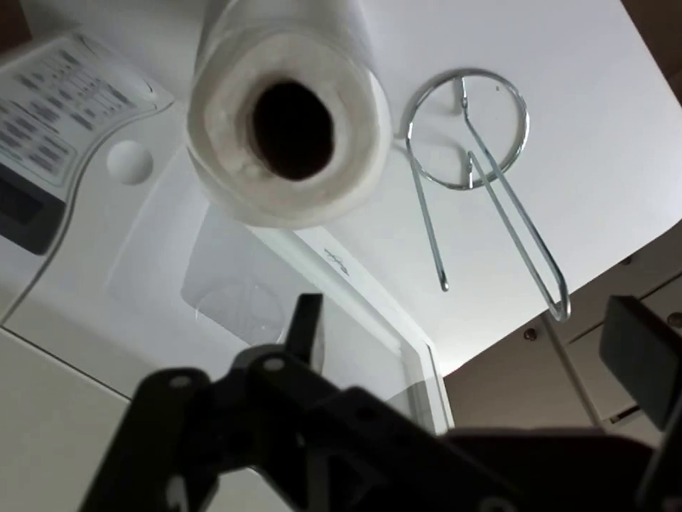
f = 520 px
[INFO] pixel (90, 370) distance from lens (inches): 11.1
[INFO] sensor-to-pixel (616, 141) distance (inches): 21.1
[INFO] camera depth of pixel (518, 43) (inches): 19.0
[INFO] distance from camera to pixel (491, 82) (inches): 19.8
